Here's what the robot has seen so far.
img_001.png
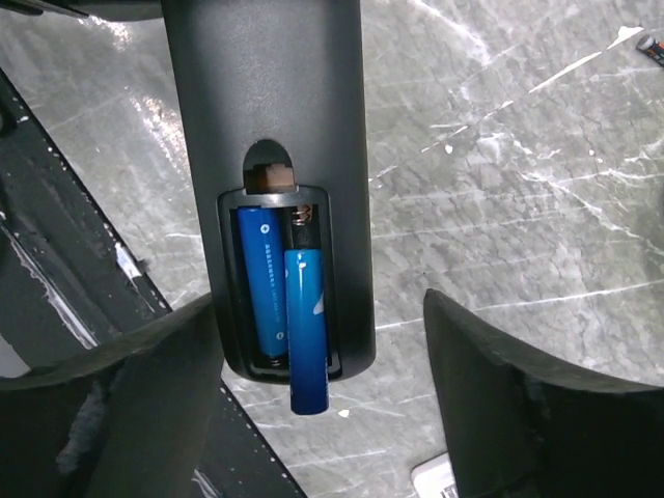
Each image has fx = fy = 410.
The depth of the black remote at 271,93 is 9.2cm.
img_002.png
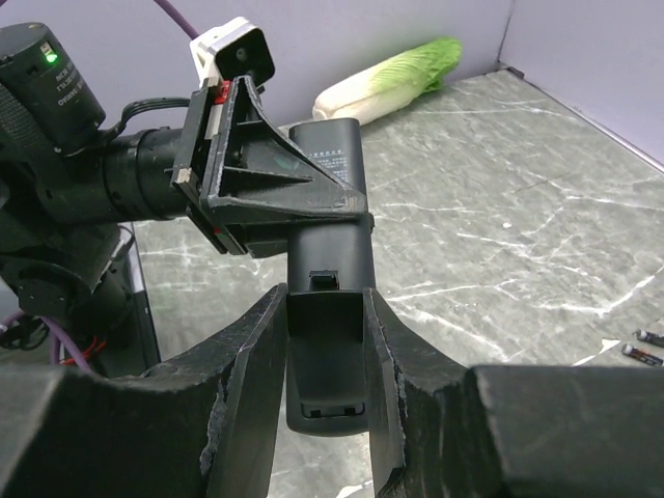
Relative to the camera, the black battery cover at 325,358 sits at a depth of 15.6cm.
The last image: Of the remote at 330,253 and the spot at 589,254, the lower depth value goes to the remote at 330,253.
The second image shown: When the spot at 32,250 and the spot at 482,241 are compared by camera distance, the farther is the spot at 482,241.
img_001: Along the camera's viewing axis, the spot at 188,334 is 10.8cm out.
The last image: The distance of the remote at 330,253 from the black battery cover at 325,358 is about 7.0cm.
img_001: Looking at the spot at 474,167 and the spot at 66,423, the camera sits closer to the spot at 66,423.
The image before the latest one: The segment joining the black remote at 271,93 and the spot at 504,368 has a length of 7.5cm.
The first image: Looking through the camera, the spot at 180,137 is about 29.8cm away.
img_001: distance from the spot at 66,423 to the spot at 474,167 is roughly 31.6cm
